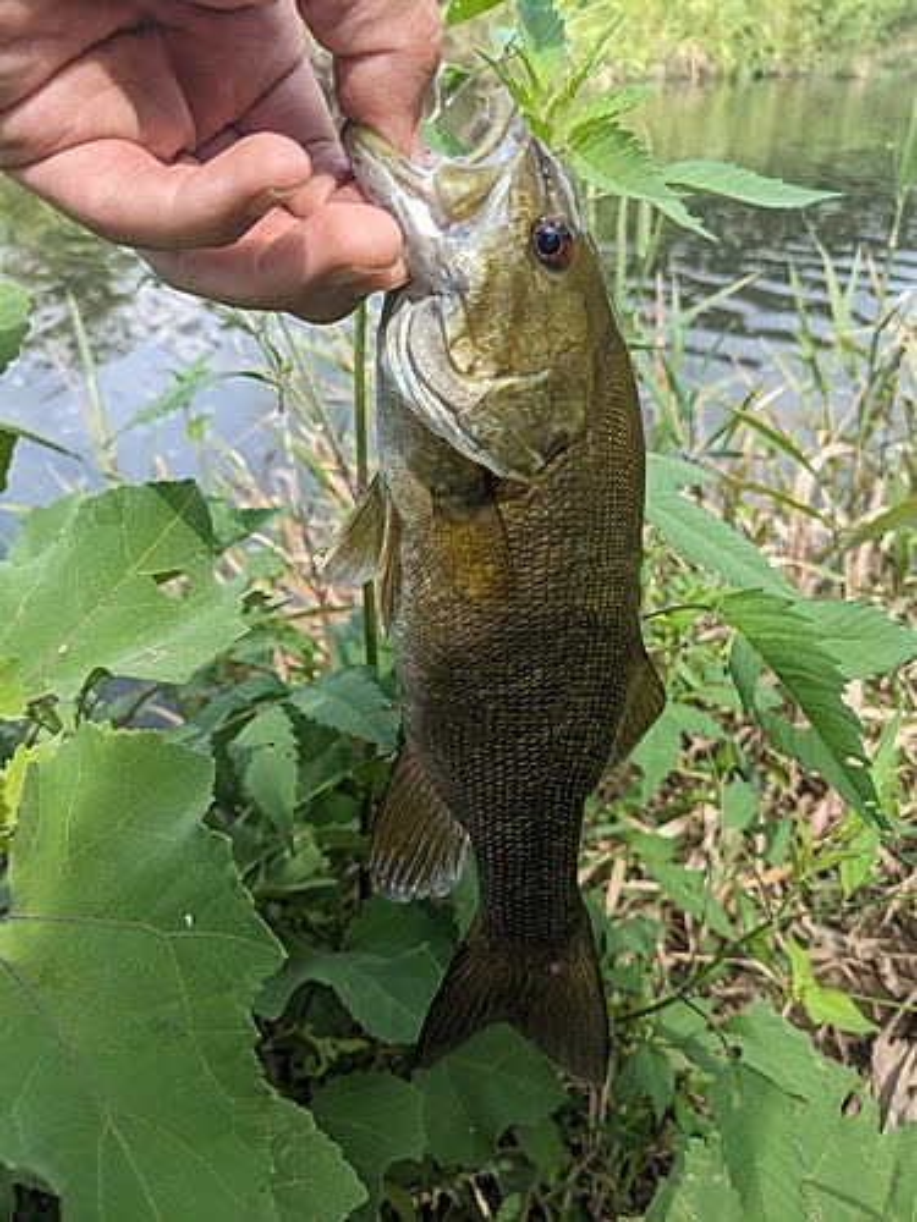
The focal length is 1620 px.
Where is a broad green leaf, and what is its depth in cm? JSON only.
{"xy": [808, 695], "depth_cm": 41.8}
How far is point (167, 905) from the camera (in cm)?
34.2
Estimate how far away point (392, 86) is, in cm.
42.7
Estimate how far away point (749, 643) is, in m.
0.429
